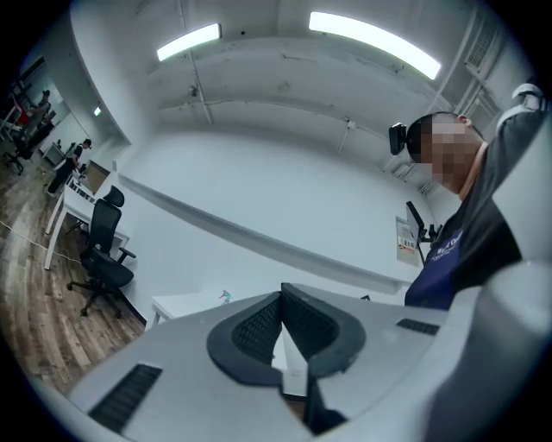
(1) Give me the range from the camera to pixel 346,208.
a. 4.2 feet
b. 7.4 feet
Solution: a
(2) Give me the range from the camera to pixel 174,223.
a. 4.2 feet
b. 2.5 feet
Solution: a
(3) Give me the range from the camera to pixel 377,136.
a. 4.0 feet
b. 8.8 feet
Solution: a
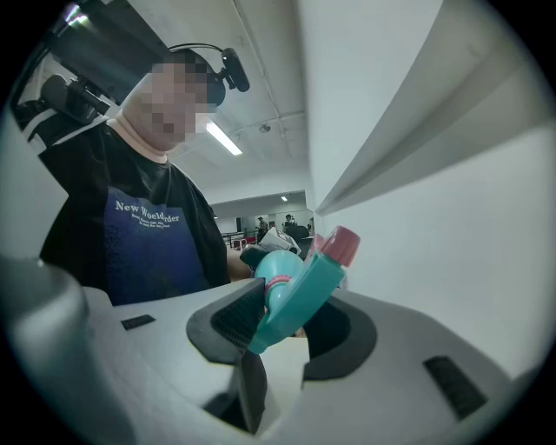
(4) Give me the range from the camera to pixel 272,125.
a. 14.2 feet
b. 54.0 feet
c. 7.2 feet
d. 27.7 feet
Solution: c
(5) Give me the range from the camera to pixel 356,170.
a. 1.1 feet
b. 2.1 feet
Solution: b
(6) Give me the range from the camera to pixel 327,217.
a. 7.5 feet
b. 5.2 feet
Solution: a
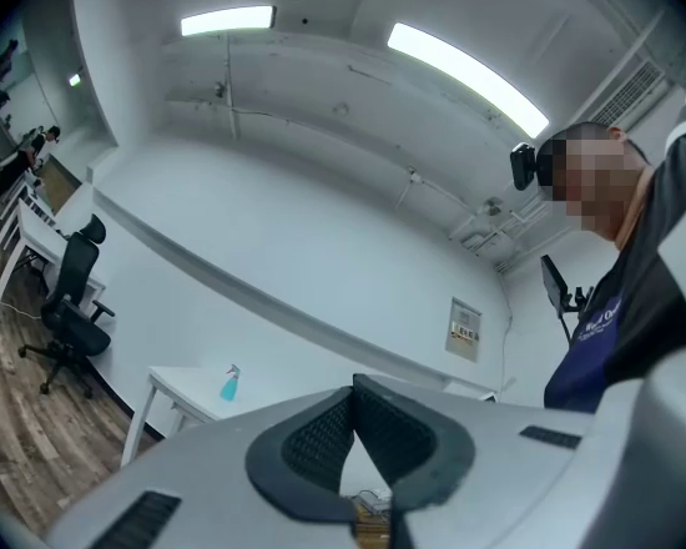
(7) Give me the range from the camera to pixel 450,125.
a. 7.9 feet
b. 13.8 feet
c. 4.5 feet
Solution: c
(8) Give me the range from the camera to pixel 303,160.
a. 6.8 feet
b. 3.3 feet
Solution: a
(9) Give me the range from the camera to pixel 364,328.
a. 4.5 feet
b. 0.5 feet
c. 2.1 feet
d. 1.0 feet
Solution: a
